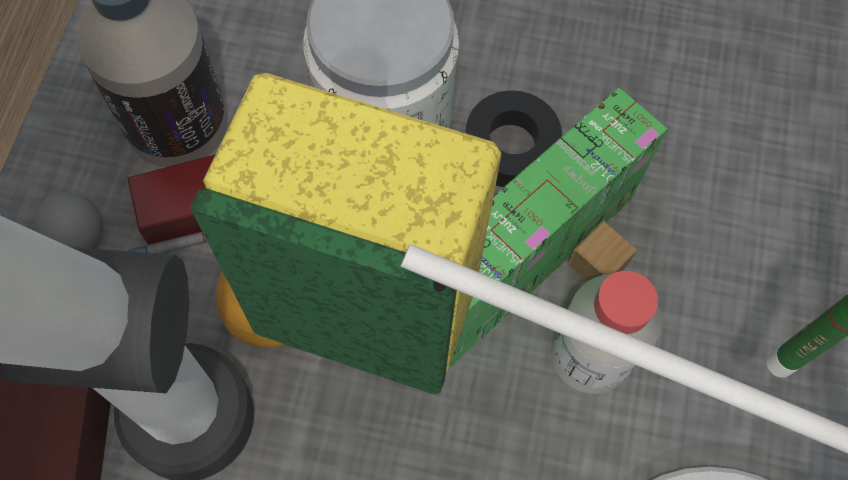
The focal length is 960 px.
distance from camera to the box at x=562, y=202, in cm? A rough figure will do.
Answer:
The distance between the lens and the box at x=562, y=202 is 51 centimeters.
Who's farther from the camera here, the cube at x=601, y=253 or the sponge at x=346, y=226?
Answer:
Looking at the cube at x=601, y=253 and the sponge at x=346, y=226, the one further back is the cube.
camera to the spot at pixel x=538, y=285 distance pls
Report lengths in cm. A rough figure will do.
Answer:
The picture puts the spot at pixel x=538, y=285 at a depth of 59 centimeters.
